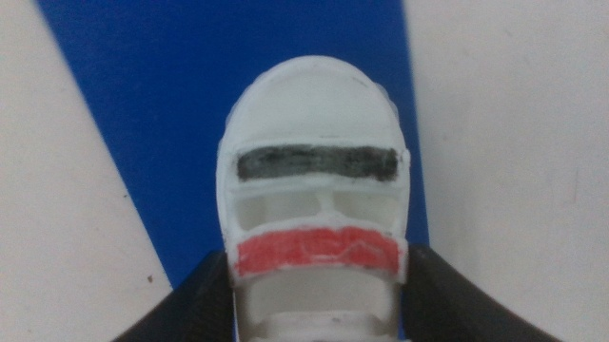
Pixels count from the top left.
The camera is separated from the shoe located at <314, 190> by 4.4 inches.
The depth of pixel <538, 323> is 8.6 inches.
The range from the camera to pixel <237, 277> is 4.3 inches.
Pixel <503, 166> sits 7.1 inches from the camera.
Taking depth into account, the shoe located at <314, 190> and pixel <29, 320> are 5.4 inches apart.
The camera is separated from pixel <545, 217> by 7.6 inches.
